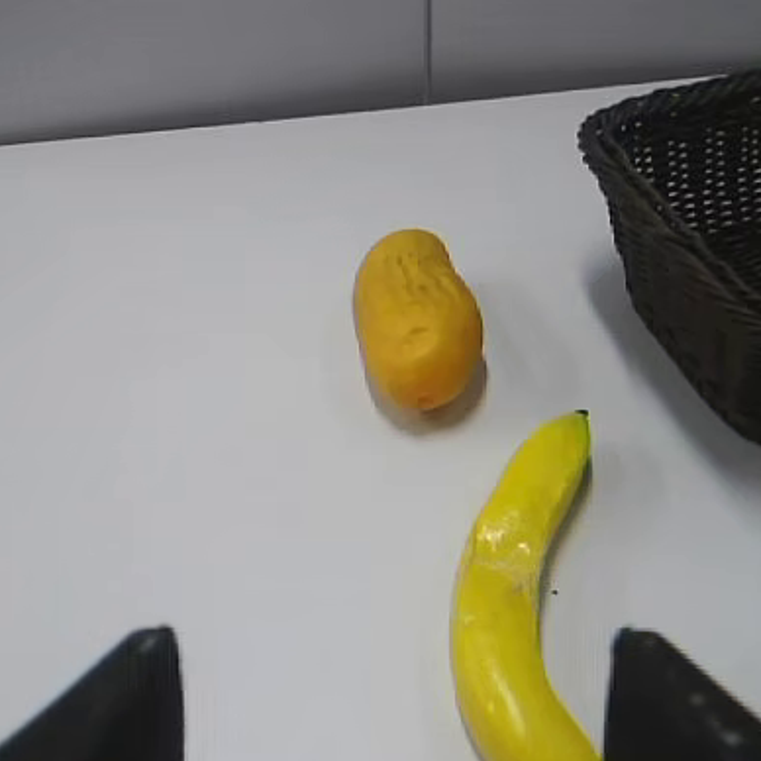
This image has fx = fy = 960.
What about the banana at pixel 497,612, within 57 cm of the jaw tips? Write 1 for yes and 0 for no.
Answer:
1
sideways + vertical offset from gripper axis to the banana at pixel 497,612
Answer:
right 4.3 cm, down 11.9 cm
